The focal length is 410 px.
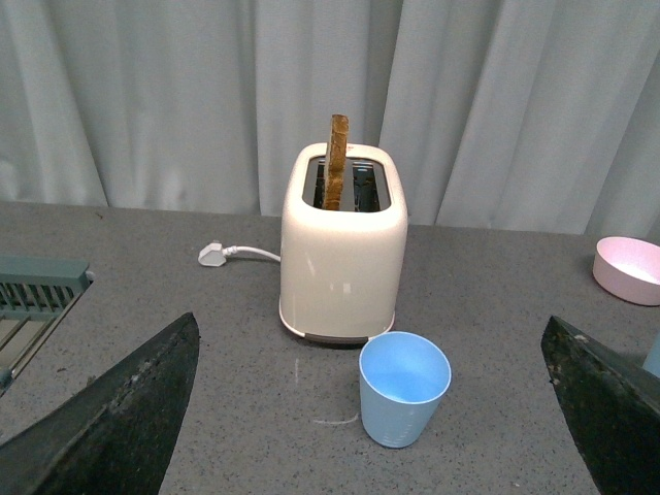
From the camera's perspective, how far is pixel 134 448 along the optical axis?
0.074 meters

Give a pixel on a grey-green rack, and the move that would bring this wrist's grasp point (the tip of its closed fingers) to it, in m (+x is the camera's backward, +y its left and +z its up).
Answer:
[36,284], offset (-0.454, 0.410, -0.023)

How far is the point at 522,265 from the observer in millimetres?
636

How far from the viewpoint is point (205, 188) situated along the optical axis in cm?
70.3

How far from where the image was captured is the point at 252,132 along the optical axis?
651mm

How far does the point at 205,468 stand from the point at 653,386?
359 millimetres

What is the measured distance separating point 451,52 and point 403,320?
1.224ft

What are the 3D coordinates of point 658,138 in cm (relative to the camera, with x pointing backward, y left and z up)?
(-63.2, -50.9, 17.8)

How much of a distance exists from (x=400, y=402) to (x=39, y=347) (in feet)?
1.313

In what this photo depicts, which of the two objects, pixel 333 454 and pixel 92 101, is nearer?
pixel 333 454

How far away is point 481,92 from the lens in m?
0.574

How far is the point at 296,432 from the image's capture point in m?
0.383

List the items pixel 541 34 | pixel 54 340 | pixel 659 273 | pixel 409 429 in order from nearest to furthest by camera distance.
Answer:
pixel 409 429 < pixel 54 340 < pixel 541 34 < pixel 659 273

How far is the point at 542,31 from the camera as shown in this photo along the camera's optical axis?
1.760 ft

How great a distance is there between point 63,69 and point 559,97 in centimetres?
72.1

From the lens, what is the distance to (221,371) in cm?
43.4

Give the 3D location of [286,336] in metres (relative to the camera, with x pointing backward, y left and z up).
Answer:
(-0.481, 0.051, -0.097)

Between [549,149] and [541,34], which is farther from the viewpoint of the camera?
[549,149]
